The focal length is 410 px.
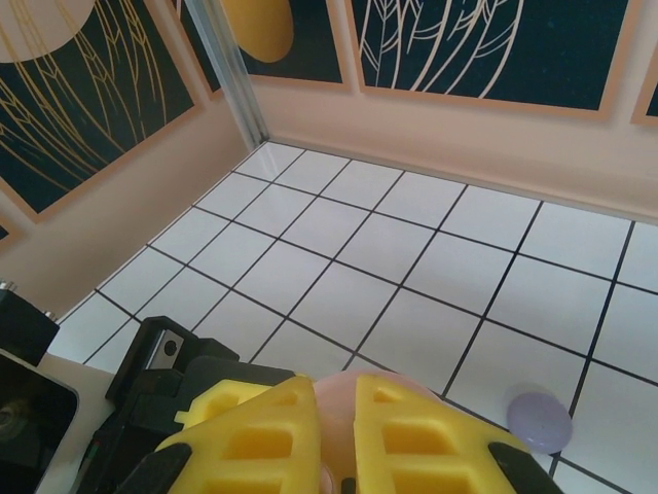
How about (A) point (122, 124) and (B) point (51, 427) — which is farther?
(A) point (122, 124)

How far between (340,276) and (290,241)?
4.21 inches

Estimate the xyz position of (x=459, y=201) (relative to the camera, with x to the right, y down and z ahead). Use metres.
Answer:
(0.179, -0.069, 0.558)

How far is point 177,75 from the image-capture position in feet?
2.234

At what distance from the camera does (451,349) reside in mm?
414

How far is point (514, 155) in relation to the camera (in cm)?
53.9

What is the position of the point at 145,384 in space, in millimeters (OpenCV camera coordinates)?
(-63, 46, 139)

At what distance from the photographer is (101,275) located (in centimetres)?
62.9

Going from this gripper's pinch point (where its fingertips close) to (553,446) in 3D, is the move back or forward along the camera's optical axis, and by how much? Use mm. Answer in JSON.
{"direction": "forward", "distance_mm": 229}

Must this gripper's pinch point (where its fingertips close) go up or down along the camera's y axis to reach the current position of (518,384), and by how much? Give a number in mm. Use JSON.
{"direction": "down", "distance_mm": 89}

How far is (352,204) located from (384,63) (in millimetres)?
201

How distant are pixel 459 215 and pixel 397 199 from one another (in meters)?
0.093

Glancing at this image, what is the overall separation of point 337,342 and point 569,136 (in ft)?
1.199

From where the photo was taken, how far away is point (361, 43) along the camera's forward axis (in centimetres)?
56.4

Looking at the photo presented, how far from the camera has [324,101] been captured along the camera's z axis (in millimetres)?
680

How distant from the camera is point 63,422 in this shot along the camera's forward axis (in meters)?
0.126

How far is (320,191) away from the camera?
2.106 feet

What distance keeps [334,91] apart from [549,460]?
1.844 feet

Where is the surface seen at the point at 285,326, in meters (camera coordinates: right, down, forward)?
(-0.051, 0.089, 0.480)

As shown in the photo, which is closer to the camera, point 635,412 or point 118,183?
point 635,412

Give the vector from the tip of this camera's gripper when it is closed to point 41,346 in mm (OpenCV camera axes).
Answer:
(-83, -8, 20)

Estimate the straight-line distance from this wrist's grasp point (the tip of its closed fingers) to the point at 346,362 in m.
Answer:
0.348

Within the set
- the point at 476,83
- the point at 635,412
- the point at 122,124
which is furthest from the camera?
the point at 122,124

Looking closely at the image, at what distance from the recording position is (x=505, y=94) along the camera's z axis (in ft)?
1.613

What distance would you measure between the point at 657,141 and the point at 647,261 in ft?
0.423

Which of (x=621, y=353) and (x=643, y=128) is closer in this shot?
(x=621, y=353)

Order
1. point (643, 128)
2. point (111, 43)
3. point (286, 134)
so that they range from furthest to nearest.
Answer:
1. point (286, 134)
2. point (111, 43)
3. point (643, 128)
